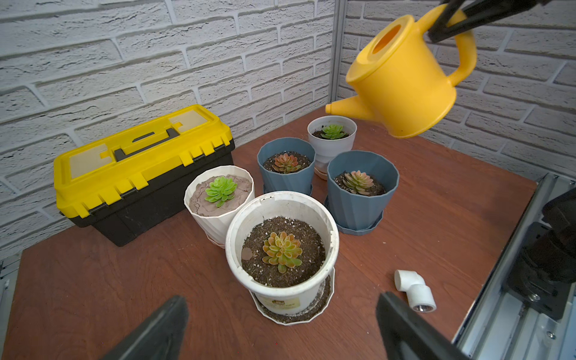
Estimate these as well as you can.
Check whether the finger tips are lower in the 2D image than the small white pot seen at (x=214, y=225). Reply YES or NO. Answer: YES
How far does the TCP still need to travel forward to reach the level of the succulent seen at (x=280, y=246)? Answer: 17.6 centimeters
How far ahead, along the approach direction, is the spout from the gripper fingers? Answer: 26.0 centimeters
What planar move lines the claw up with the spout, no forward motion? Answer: Right by 10.2 centimeters, up by 4.8 centimeters
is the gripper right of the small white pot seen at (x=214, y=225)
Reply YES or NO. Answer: YES
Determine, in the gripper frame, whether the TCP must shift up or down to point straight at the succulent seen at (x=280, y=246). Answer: Down
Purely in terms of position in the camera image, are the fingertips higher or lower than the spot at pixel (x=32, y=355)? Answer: Higher
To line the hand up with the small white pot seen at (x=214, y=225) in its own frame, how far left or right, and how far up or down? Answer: Left by 12.7 centimeters, down by 14.3 centimeters
